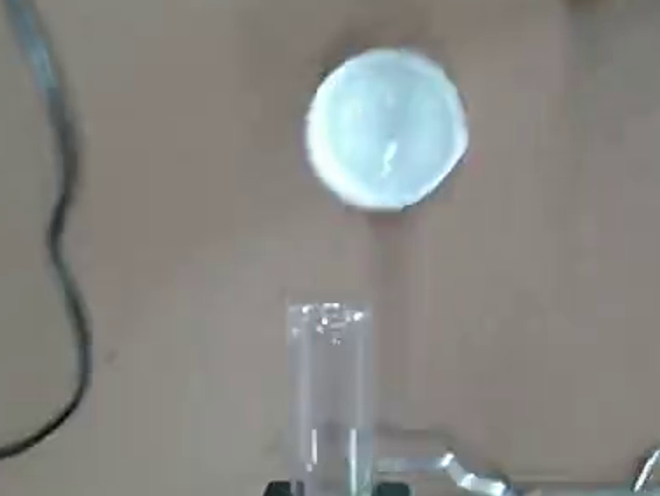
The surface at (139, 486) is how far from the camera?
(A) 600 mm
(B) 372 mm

B

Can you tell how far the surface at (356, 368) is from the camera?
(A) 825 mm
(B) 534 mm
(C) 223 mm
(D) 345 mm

D

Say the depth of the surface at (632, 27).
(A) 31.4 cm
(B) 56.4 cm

A

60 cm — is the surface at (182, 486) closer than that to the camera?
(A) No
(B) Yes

B

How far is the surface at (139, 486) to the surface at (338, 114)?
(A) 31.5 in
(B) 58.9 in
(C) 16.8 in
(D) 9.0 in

D

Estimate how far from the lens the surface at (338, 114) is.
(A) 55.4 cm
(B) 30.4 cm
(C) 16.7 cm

B

